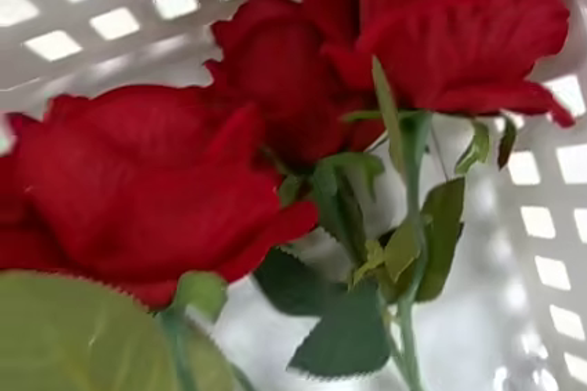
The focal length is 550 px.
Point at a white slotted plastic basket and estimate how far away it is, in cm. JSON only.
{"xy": [549, 330], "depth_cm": 26.7}
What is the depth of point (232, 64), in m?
0.187
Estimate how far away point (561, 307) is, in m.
0.251
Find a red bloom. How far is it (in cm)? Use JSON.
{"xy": [272, 54], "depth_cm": 18.1}
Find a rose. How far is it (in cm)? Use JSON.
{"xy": [138, 192], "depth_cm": 14.5}
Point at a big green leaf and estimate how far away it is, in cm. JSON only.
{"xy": [352, 333], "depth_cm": 17.9}
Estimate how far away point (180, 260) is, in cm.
15.4
